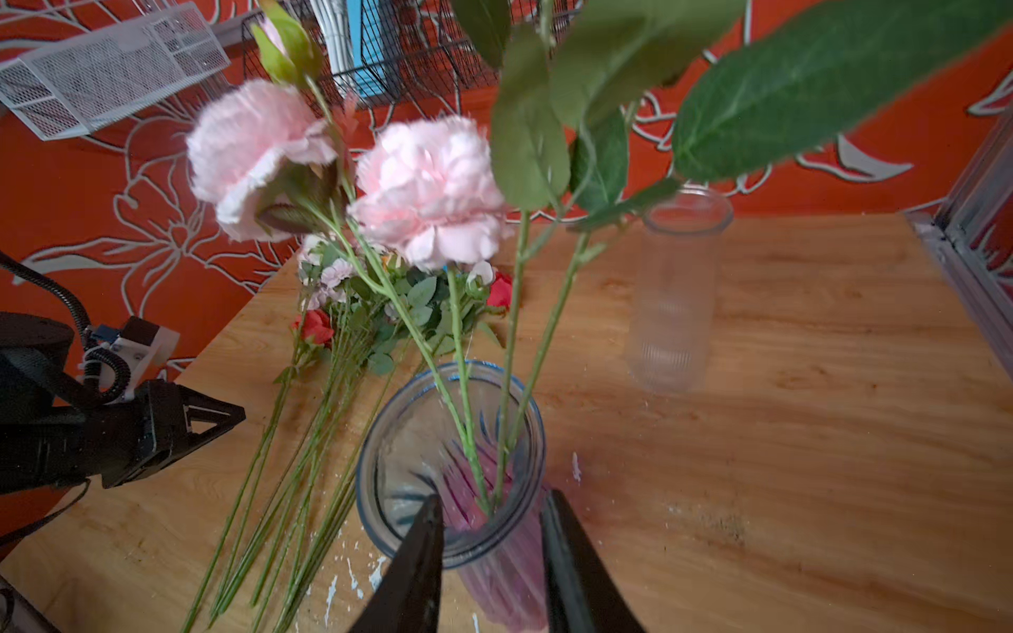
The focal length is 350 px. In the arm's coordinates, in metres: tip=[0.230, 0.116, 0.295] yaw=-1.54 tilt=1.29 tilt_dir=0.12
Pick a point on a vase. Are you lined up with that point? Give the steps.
Vase: pixel (449, 466)
Going straight down, the gripper lands: below the picture
Gap right in the picture ≈ -0.059 m
Gap up in the picture ≈ 0.064 m
Picture right, in the arm's axes = (cos(yaw), sin(yaw)) = (cos(-1.54), sin(-1.54)) = (0.031, -1.000)
Picture up, in the arm's axes = (-sin(yaw), cos(yaw)) = (1.000, 0.031)
Move = gap right × picture right + gap up × picture up = -0.059 × (0.031, -1.000) + 0.064 × (1.000, 0.031) = (0.062, 0.061) m
New position = tip + move = (0.230, 0.116) + (0.062, 0.061) = (0.292, 0.177) m
Length of the move = √(0.062² + 0.061²) = 0.087 m
Lined up (within 0.02 m)? 0.087 ≥ 0.02, so no
